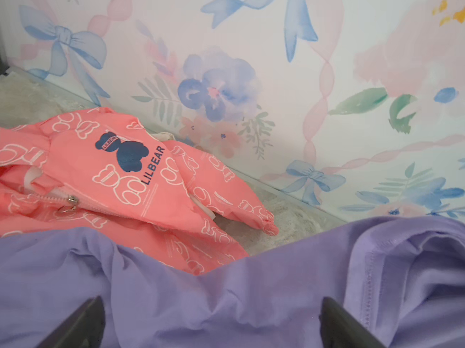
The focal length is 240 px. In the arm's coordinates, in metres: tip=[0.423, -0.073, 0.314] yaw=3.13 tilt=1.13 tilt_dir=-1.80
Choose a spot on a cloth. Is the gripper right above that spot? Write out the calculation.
Cloth: at (431, 285)
Spot straight below the gripper: (131, 337)
Offset right in the picture ≈ 0.196 m
Offset up in the picture ≈ 0.026 m
Picture right, in the arm's axes = (cos(yaw), sin(yaw)) = (cos(3.13), sin(3.13)) = (-1.000, 0.012)
Picture up, in the arm's axes = (-sin(yaw), cos(yaw)) = (-0.012, -1.000)
Move = offset right * picture right + offset up * picture up = 0.196 * (-1.000, 0.012) + 0.026 * (-0.012, -1.000) = (-0.196, -0.024) m
New position = tip + move = (0.423, -0.073) + (-0.196, -0.024) = (0.227, -0.097) m
Length of the move = sqrt((-0.196)^2 + (-0.024)^2) = 0.197 m
Lined up (within 0.02 m)? 0.197 >= 0.02, so no
